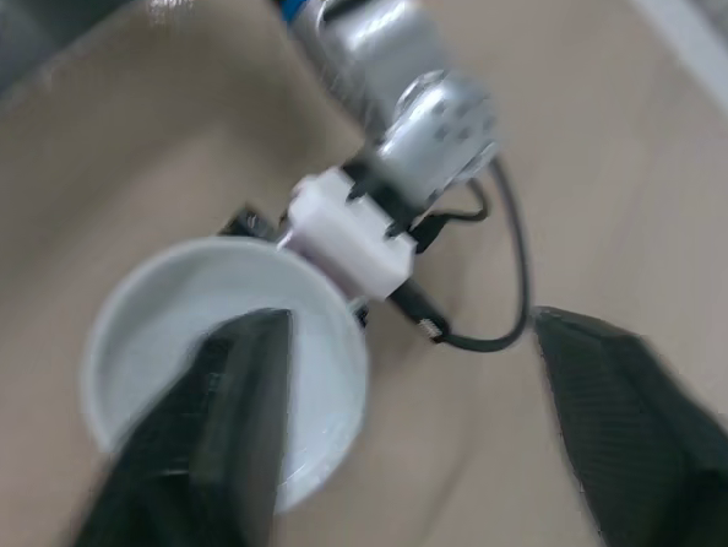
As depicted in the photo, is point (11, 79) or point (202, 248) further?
point (11, 79)

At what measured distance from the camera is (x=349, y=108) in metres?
0.248

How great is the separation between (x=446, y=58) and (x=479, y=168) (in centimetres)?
5.8

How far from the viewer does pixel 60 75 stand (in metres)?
0.246

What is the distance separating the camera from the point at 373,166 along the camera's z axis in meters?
0.222

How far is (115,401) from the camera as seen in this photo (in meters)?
0.105

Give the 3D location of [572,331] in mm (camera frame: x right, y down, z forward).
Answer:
(37, 10, 85)

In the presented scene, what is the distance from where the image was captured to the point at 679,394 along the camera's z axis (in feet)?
0.213

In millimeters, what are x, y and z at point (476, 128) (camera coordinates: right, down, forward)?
(55, -71, 232)

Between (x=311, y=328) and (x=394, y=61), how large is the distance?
0.162 meters

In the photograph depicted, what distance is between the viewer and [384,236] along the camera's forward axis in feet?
0.559

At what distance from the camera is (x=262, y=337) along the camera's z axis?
81 millimetres

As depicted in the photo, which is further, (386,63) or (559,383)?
(386,63)

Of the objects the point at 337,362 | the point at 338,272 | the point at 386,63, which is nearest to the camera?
the point at 337,362

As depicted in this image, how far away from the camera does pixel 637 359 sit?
7.1 cm

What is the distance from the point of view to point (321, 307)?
117 millimetres

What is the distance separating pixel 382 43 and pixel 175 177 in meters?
0.129

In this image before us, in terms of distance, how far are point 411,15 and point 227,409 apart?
0.225 meters

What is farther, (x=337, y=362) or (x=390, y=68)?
(x=390, y=68)

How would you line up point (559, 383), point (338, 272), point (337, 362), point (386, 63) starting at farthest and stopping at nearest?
point (386, 63) > point (338, 272) > point (337, 362) > point (559, 383)

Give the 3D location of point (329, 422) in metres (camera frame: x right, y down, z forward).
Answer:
(-0.008, 0.033, 0.107)

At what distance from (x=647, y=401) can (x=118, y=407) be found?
10.3 cm

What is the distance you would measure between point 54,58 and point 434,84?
197mm
